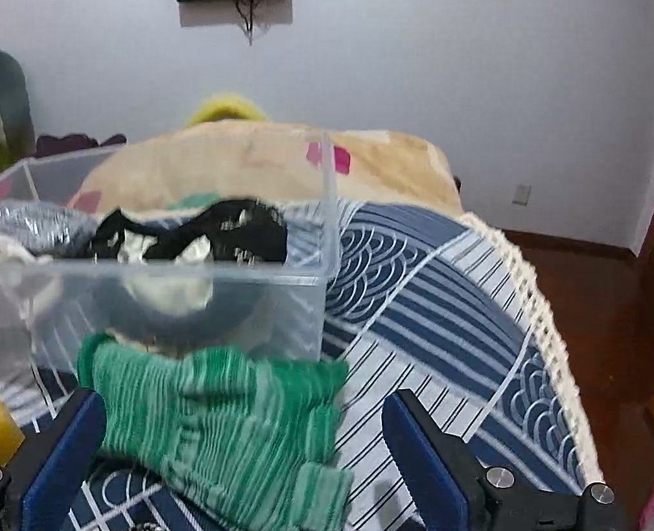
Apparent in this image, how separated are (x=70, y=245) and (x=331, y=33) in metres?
1.376

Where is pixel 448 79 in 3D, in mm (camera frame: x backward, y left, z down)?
(-1383, -495, -708)

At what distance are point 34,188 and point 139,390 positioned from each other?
0.245 metres

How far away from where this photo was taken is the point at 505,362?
6.74 inches

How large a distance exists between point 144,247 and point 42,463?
0.159m

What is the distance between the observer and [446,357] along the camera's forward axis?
0.579 ft

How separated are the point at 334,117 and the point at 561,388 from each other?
143.4 cm

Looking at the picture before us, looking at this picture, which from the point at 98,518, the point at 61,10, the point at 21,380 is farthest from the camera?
the point at 61,10

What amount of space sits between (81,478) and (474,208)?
1787mm

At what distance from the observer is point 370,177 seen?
711 mm

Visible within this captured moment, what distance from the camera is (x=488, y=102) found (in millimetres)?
1426

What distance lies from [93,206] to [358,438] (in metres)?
0.269

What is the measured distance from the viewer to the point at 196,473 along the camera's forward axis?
0.384 feet

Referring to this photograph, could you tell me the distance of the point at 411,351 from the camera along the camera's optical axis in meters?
0.181

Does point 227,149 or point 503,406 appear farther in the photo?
point 227,149

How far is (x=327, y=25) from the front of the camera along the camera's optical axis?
1.273 meters

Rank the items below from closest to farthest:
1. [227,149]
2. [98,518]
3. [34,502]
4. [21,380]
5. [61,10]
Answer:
[34,502]
[98,518]
[21,380]
[227,149]
[61,10]

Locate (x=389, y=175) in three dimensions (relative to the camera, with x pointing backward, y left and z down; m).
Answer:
(-0.725, -0.118, -0.165)

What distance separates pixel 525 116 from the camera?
144.9 cm

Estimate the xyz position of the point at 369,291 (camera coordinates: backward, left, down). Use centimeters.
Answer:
(-21.6, -2.3, 1.3)

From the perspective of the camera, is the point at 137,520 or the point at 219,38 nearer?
the point at 137,520

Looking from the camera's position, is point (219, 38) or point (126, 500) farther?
point (219, 38)

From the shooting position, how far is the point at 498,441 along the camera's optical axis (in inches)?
5.52
